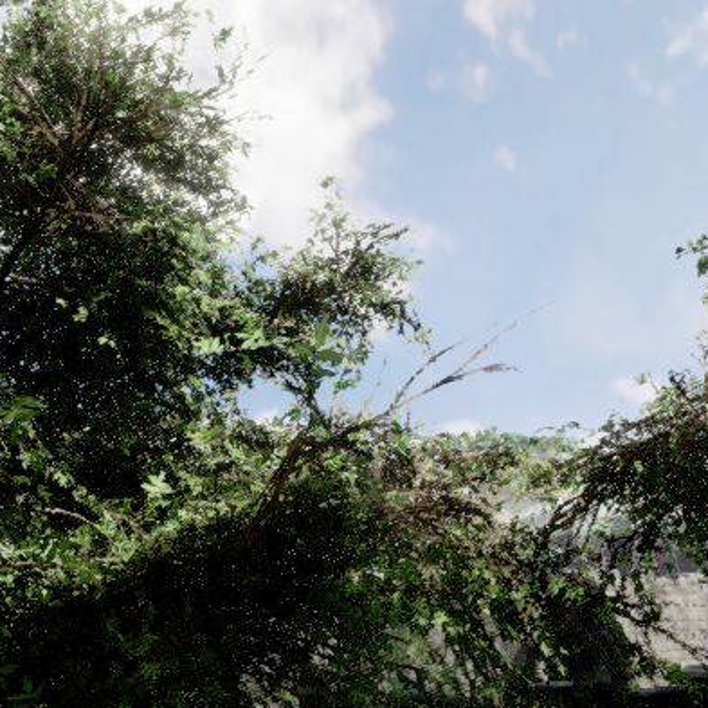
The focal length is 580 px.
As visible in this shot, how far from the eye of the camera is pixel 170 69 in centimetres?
341

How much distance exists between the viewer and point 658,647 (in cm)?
2645

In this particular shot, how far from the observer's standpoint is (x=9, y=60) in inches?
180

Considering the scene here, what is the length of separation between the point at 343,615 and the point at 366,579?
24cm

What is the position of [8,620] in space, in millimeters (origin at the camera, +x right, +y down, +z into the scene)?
(-1381, 1065, 2217)

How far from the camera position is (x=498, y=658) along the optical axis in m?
2.97

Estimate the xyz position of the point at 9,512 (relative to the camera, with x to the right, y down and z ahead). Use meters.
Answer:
(-0.71, 0.33, 1.17)

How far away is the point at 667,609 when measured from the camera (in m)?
27.2

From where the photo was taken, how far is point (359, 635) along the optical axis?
296cm

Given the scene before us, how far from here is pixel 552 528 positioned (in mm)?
3547

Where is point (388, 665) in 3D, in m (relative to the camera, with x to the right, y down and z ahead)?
(0.16, 1.50, 2.65)

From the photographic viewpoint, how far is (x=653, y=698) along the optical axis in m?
8.02

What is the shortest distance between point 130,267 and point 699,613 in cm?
3218

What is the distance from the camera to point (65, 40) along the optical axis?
10.7 ft
